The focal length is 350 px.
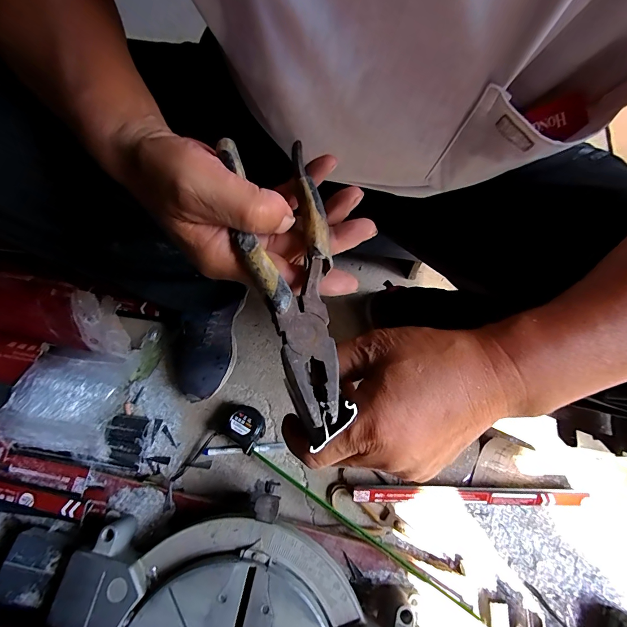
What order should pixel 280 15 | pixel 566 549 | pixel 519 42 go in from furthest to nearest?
pixel 566 549, pixel 280 15, pixel 519 42

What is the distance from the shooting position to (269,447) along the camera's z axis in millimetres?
616

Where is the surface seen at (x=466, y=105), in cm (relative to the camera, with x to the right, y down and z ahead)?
(9.2, -12.6, 21.3)

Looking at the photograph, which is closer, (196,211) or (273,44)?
(196,211)

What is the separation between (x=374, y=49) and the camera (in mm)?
208

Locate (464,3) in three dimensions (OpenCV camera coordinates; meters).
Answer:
(0.072, -0.147, 0.168)

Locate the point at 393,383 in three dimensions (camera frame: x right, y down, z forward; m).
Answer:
(0.046, 0.040, 0.203)

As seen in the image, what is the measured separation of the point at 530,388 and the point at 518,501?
1.635ft

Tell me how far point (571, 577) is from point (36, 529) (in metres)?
0.812

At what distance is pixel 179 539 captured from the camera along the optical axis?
0.492 meters

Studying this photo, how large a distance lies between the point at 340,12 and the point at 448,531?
67.5 centimetres

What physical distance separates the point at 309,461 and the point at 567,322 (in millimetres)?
169

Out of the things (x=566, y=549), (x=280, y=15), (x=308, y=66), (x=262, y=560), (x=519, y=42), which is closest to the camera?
(x=519, y=42)

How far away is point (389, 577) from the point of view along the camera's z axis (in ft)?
1.716

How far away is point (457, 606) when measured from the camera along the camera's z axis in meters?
0.502

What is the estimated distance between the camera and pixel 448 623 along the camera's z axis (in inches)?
19.67

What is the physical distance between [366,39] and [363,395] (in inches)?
8.10

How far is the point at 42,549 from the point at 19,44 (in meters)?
0.606

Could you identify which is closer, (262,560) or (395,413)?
(395,413)

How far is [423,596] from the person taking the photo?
1.675 ft

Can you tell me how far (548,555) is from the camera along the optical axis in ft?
1.840

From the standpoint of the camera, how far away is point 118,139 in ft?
0.717

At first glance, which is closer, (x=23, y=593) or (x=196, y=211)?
(x=196, y=211)
